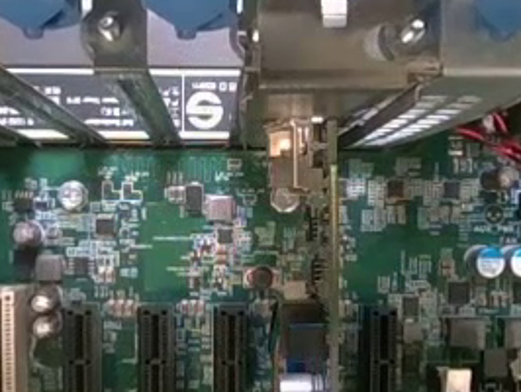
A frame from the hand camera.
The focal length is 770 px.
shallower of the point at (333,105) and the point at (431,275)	The point at (333,105).
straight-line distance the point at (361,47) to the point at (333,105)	1.2 inches.
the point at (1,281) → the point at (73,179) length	1.4 inches.
